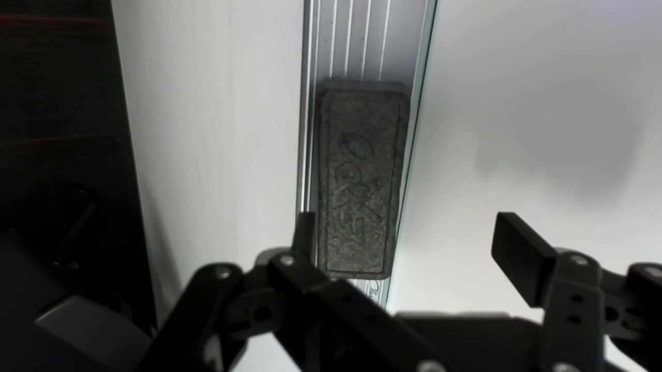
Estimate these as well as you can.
Prompt: Does the spot at pixel (x=527, y=271) or the spot at pixel (x=380, y=242) sit farther from the camera?
[A] the spot at pixel (x=527, y=271)
[B] the spot at pixel (x=380, y=242)
Response: B

Prompt: How far from the camera would you say the spot at pixel (x=125, y=122) is?
[A] 2138 millimeters
[B] 1114 millimeters
Response: B

Prompt: From where this photo was taken, how far away is the grey ledge located at (x=357, y=41)?
[A] 213 millimeters
[B] 1267 millimeters
[C] 699 millimeters
[D] 386 millimeters
Response: A

Prompt: Looking from the camera, how much further away is the spot at pixel (x=134, y=140) than the spot at pixel (x=546, y=179)?
[A] 916 millimeters
[B] 211 millimeters
[C] 1908 millimeters
[D] 439 millimeters
Response: A

Prompt: What is the distance between the camera and the spot at pixel (x=378, y=189)?
[A] 989 millimeters
[B] 467 millimeters
[C] 2093 millimeters
[D] 221 millimeters
Response: D

Prompt: the depth at the spot at pixel (x=599, y=248)?
[A] 365 millimeters
[B] 174 millimeters
Response: B

Prompt: I want to know how far the grey ledge located at (x=357, y=41) is from the spot at pixel (x=380, y=242).
[A] 171 millimeters
[B] 82 millimeters
[C] 57 millimeters
[D] 119 millimeters
Response: D

